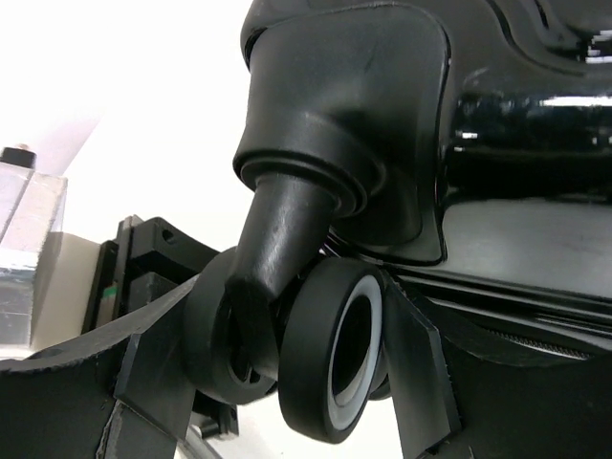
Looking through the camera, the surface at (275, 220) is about 10.4 centimeters away.
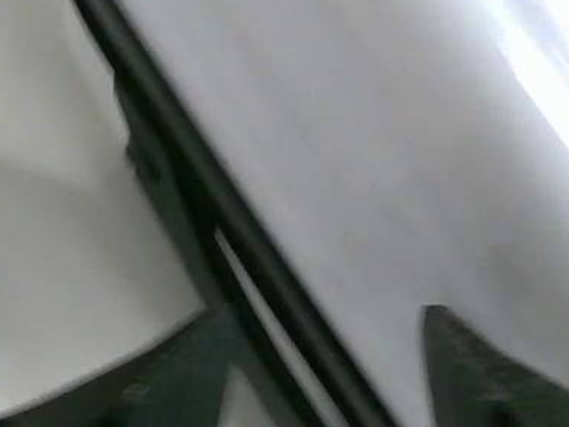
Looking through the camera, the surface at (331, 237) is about 17.1 centimeters away.
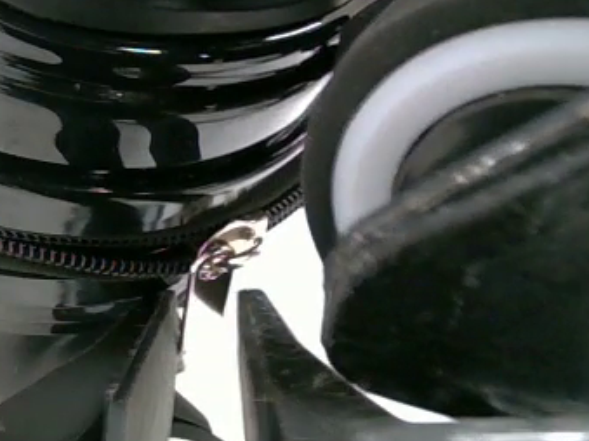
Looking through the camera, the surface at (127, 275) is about 12.8 centimeters away.
